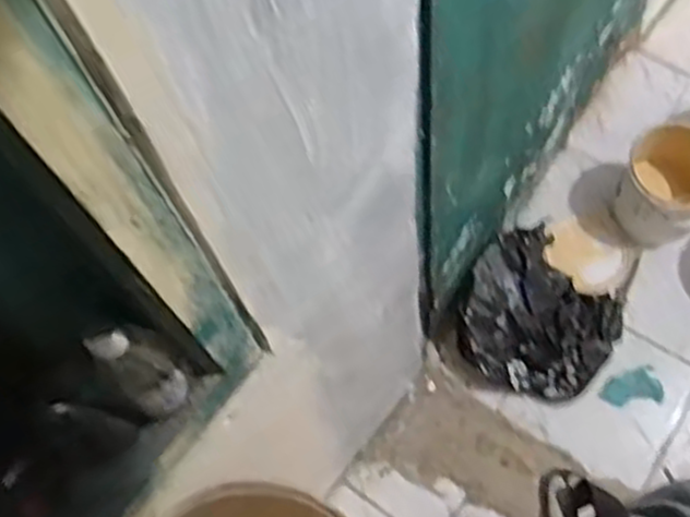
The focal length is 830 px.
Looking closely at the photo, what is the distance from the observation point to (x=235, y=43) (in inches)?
18.58

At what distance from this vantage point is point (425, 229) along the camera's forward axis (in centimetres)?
113.1

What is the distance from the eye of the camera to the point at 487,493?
59.08 inches

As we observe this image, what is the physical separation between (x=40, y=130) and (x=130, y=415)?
38.6 cm

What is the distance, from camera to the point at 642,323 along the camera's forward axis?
1.609 m

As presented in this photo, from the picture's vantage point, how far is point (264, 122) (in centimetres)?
54.9

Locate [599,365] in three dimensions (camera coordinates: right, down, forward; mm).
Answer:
(496, 209, 1577)

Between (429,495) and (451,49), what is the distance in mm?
953

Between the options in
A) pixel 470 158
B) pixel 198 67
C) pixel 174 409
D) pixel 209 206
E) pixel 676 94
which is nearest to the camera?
pixel 198 67

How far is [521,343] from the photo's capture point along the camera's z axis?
1564mm

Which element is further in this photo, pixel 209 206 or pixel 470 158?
pixel 470 158

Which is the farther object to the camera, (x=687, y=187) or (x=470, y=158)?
(x=687, y=187)

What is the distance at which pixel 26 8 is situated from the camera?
351 mm

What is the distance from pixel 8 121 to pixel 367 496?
128.7 centimetres

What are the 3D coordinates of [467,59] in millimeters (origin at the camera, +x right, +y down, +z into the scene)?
(131, -211, 877)

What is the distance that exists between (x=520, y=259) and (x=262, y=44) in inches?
45.54

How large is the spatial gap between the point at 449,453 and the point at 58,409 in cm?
97.8

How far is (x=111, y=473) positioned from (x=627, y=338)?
1152mm

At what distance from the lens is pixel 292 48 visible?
516 mm

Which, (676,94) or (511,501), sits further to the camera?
(676,94)

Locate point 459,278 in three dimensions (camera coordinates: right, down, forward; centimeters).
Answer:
(20.4, 3.6, 146.7)

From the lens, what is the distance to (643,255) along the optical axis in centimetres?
163.9

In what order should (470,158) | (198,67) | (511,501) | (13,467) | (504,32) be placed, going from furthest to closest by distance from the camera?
1. (511,501)
2. (470,158)
3. (504,32)
4. (13,467)
5. (198,67)
